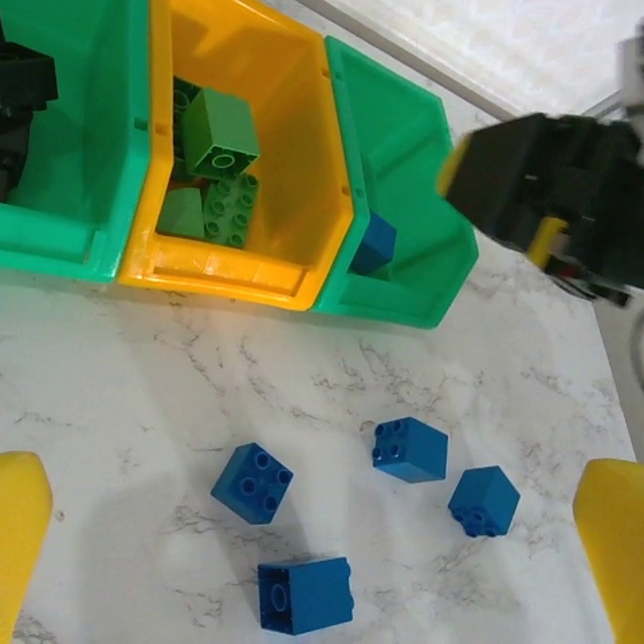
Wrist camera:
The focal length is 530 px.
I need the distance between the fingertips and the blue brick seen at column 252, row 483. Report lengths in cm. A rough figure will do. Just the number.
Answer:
19
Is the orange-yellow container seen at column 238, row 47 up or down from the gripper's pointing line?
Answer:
up
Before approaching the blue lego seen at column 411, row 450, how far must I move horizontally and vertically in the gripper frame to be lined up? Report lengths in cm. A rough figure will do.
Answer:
6 right, 17 down
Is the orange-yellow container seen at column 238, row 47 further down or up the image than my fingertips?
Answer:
up
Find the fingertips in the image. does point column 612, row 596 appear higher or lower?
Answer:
lower
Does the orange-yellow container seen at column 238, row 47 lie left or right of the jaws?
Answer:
left
